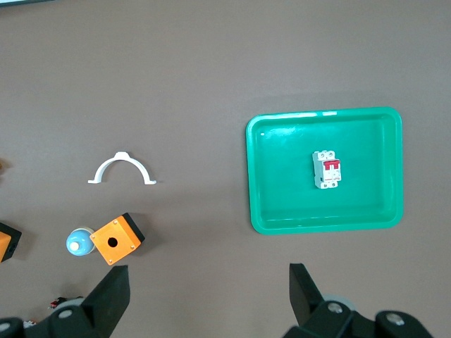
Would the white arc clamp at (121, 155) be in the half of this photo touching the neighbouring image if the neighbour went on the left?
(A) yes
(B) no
A
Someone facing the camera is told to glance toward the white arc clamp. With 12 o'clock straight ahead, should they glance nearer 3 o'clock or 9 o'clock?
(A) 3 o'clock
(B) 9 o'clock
A
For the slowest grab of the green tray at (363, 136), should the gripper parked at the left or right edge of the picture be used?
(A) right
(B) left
B
